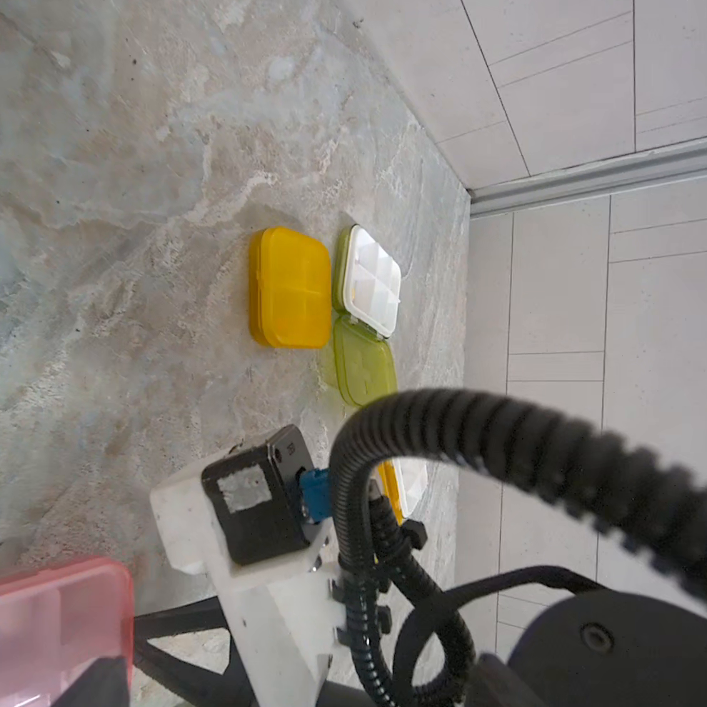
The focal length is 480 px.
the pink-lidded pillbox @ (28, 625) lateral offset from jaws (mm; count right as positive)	-107
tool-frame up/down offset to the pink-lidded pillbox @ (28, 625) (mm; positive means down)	73
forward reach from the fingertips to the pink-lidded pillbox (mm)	70
